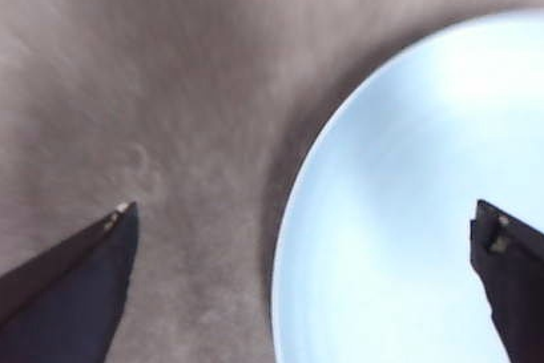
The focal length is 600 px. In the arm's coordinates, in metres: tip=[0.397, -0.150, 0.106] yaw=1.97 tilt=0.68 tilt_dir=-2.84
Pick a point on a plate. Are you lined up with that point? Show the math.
Plate: pixel (455, 140)
Where the gripper would land if it went straight down: (288, 249)
Error right in the image ~ 0.065 m
Error up in the image ~ 0.043 m
Image right, in the arm's axes = (cos(yaw), sin(yaw)) = (cos(1.97), sin(1.97)) = (-0.389, 0.921)
Image up, in the arm's axes = (-sin(yaw), cos(yaw)) = (-0.921, -0.389)
Move = error right * image right + error up * image up = 0.065 * (-0.389, 0.921) + 0.043 * (-0.921, -0.389) = (-0.065, 0.043) m
Target = tip + move = (0.397, -0.150) + (-0.065, 0.043) = (0.332, -0.107) m
Distance to move = sqrt((-0.065)**2 + 0.043**2) = 0.078 m
Lined up (within 0.02 m)? 0.078 >= 0.02, so no
